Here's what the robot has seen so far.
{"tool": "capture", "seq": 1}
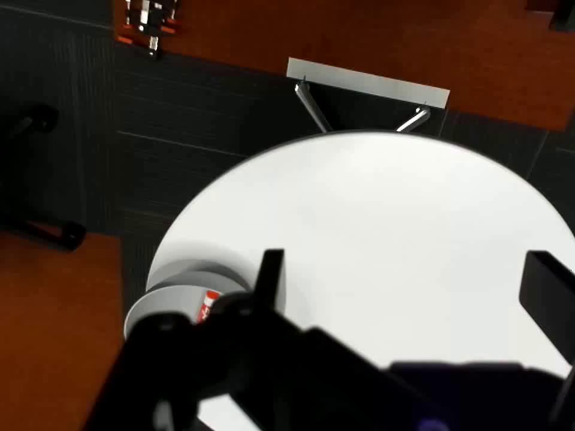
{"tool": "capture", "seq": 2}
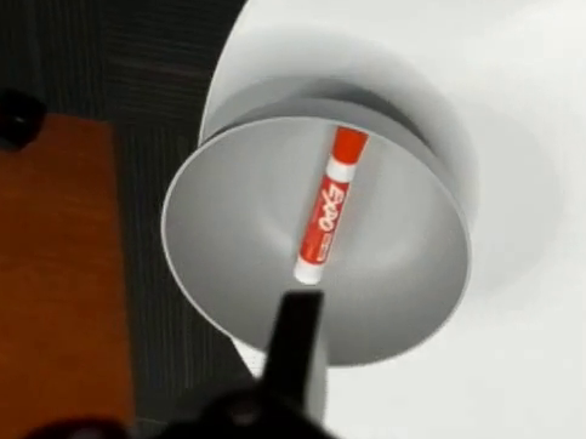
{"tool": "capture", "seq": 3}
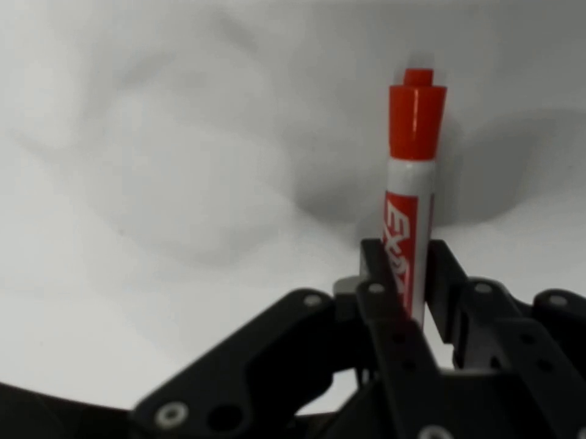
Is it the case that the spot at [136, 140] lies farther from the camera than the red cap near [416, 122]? yes
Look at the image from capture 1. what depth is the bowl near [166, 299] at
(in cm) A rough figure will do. That's 59 cm.
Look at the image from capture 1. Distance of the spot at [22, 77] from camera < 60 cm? no
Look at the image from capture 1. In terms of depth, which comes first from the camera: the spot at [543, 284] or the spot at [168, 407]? It looks like the spot at [168, 407] is nearer.
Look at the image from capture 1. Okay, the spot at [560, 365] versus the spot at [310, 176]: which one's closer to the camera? The spot at [310, 176], it seems.
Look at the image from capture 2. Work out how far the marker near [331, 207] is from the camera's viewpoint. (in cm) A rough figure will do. 52 cm.
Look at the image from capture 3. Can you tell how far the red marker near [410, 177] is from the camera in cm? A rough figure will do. 15 cm or so.
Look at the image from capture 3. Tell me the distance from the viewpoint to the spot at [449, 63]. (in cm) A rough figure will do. 15 cm, roughly.
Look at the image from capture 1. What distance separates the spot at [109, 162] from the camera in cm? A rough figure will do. It's about 132 cm away.
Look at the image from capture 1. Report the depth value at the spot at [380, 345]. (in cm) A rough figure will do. It's about 61 cm away.
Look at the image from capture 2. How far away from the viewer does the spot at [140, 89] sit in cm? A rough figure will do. Its depth is about 137 cm.
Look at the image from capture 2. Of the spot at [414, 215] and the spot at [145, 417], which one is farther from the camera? The spot at [145, 417] is farther.
